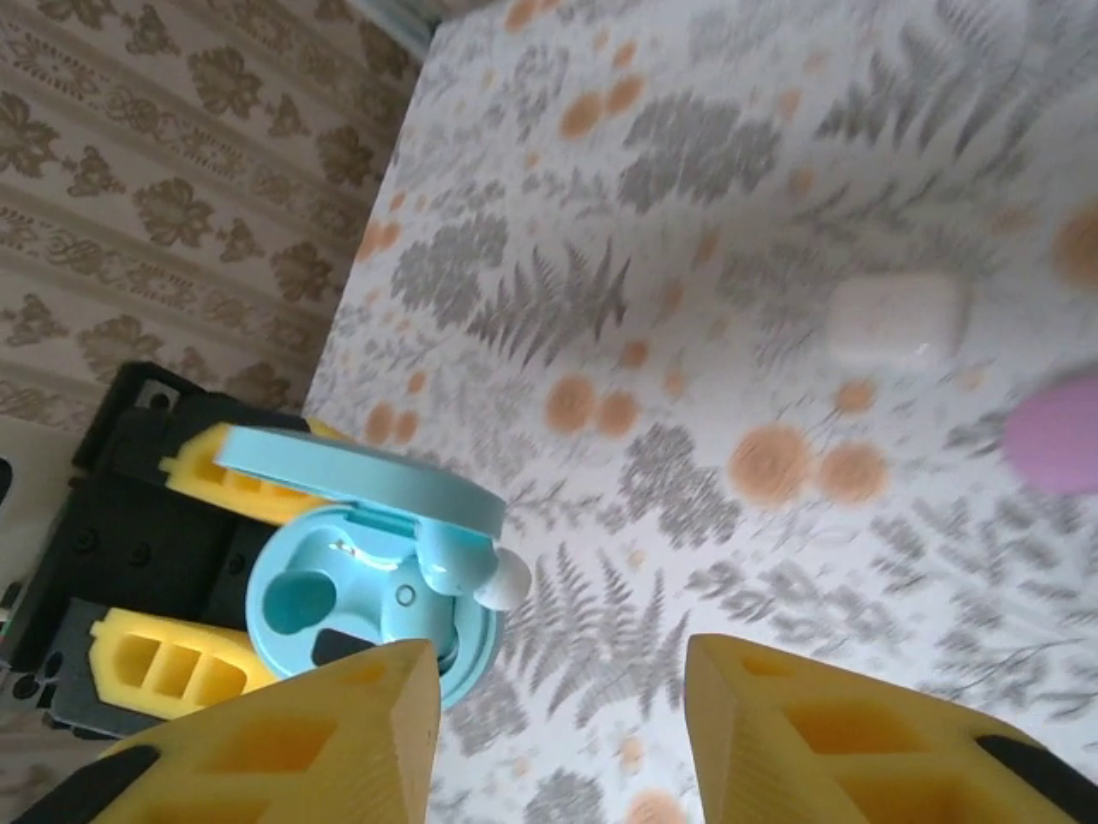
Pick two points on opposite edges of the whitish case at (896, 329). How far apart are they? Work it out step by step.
Real size ≈ 4.2 cm
Opposite edges: (896, 275), (896, 366)
Apparent size = 366 - 275 = 91 px
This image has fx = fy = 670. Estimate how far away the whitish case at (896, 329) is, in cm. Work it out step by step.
Distance = focal length · real size / apparent size = 670 · 4.2 / 91 = 30.9 cm
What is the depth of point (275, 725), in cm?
7.1
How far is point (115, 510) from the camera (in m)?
0.179
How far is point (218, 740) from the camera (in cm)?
6.5
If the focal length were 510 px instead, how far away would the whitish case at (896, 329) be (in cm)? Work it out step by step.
Distance = focal length · real size / apparent size = 510 · 4.2 / 91 = 23.5 cm
